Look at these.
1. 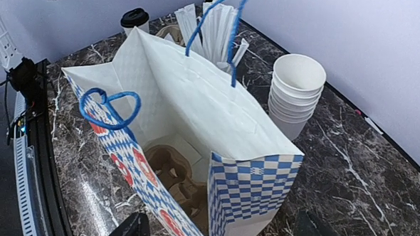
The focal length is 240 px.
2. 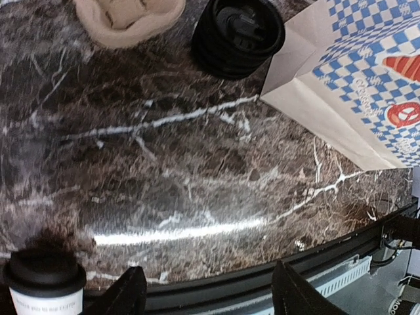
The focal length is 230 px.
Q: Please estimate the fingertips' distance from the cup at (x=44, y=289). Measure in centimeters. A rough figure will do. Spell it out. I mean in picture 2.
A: Fifteen centimetres
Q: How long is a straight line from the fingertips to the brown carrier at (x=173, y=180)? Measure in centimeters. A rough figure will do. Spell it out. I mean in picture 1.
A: Thirty-eight centimetres
